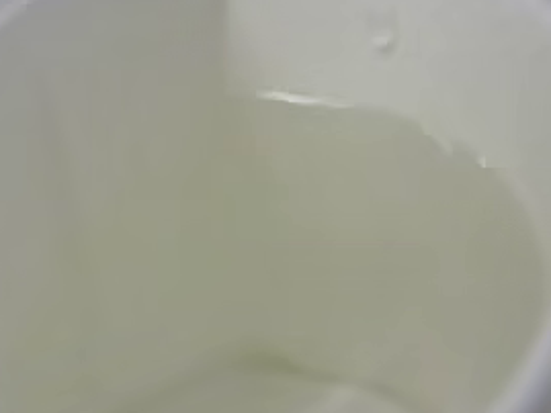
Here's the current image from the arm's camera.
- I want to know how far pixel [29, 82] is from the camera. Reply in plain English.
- The depth at pixel [29, 82] is 106 mm.
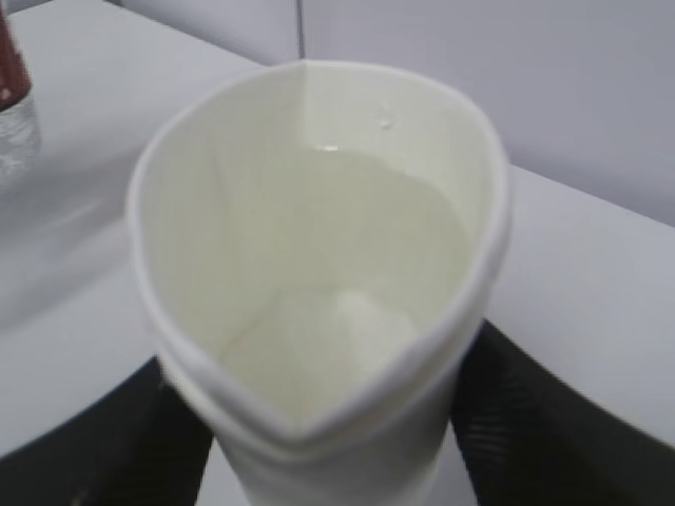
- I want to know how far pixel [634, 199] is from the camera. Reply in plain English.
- The depth at pixel [634, 199] is 311 mm.
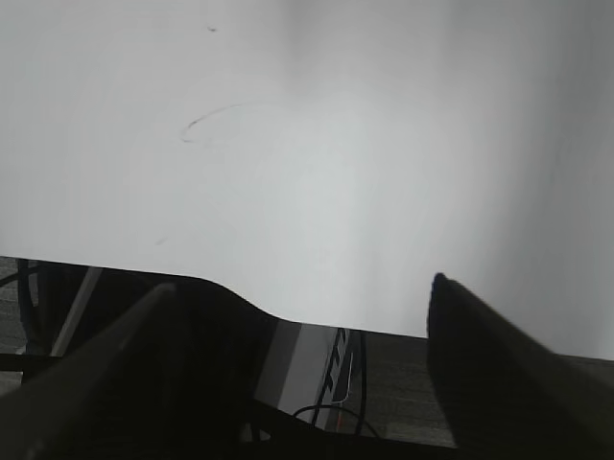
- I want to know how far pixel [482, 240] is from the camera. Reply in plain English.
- The depth at pixel [482, 240] is 251 mm.
